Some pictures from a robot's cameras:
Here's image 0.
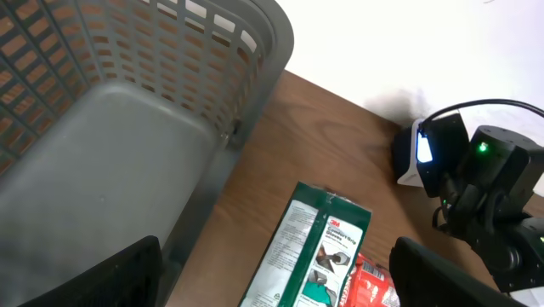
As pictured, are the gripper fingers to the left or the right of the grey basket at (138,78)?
right

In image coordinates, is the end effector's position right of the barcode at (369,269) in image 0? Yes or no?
no

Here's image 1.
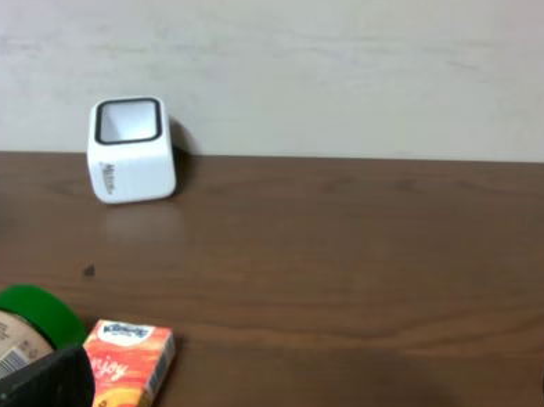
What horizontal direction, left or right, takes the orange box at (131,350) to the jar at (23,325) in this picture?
left

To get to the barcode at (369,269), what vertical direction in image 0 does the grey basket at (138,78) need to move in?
down

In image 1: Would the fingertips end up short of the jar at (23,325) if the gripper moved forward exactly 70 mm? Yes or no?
yes

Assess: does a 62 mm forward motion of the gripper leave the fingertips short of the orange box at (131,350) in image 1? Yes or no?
yes

